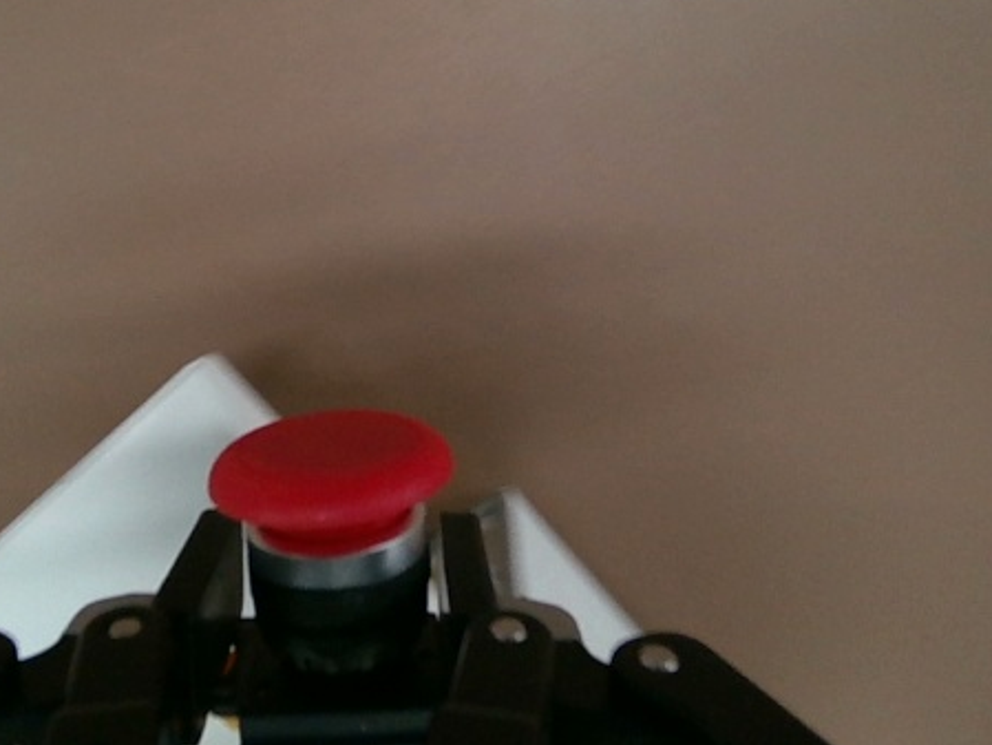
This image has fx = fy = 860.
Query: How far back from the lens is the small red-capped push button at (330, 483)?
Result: 13.1 cm, roughly.
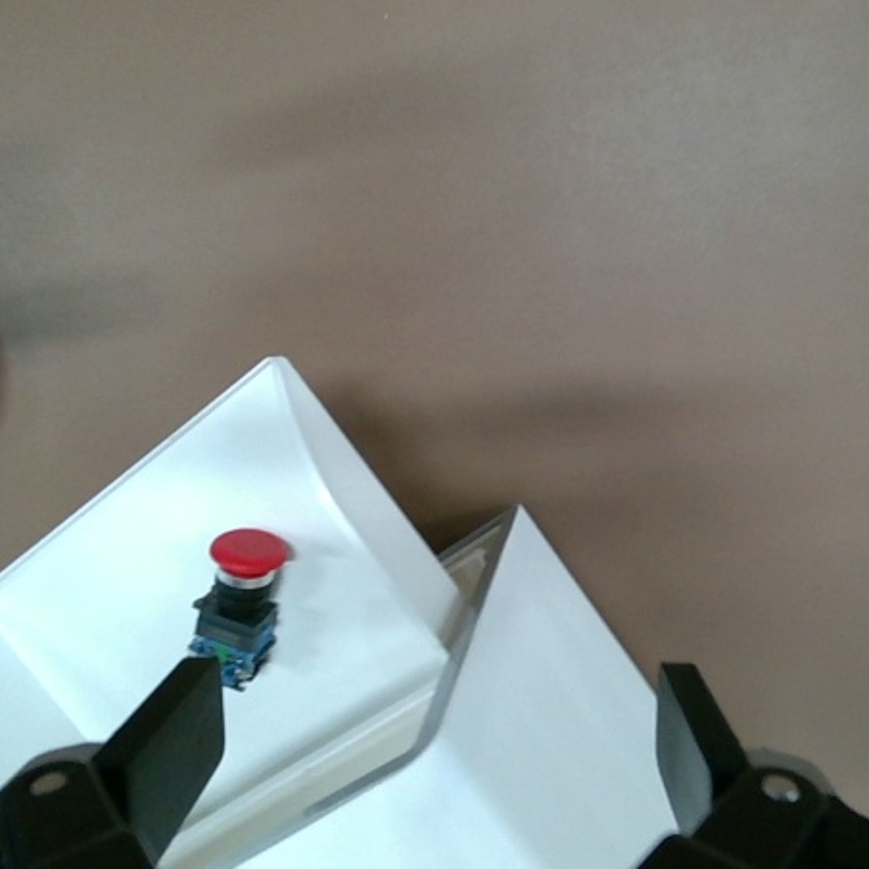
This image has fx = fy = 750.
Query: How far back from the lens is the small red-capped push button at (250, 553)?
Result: 38.2 cm, roughly.
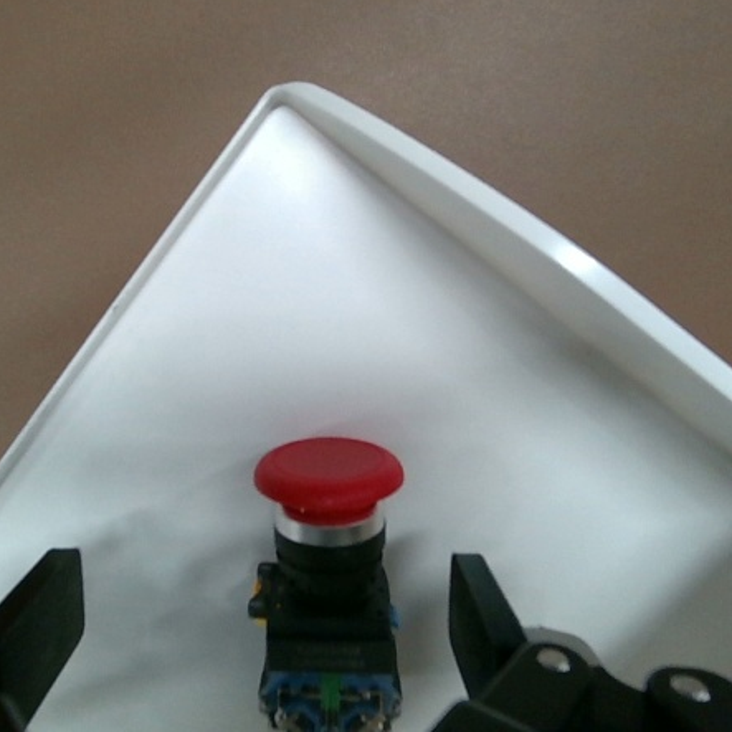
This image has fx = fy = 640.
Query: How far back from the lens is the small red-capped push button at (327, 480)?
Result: 16.3 cm, roughly.
